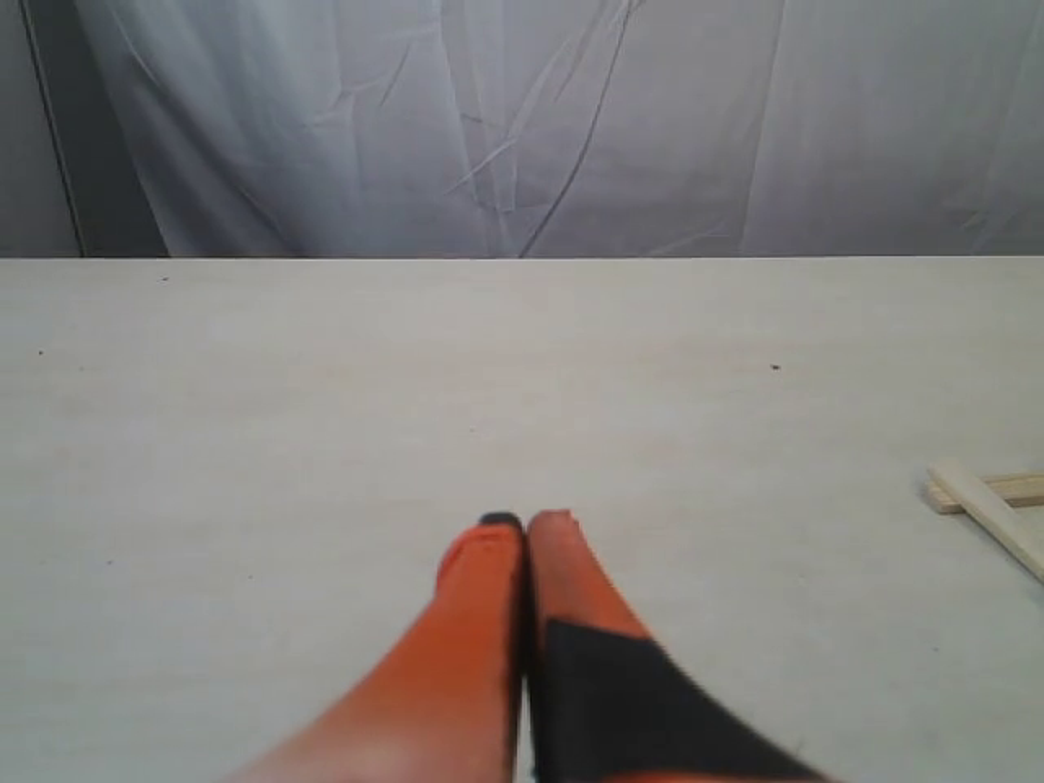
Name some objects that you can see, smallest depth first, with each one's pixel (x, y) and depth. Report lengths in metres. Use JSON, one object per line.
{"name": "wooden stick", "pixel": [982, 504], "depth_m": 0.420}
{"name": "wooden stick", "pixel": [1025, 490], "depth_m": 0.438}
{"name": "gray plastic sheet", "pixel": [351, 128], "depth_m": 0.765}

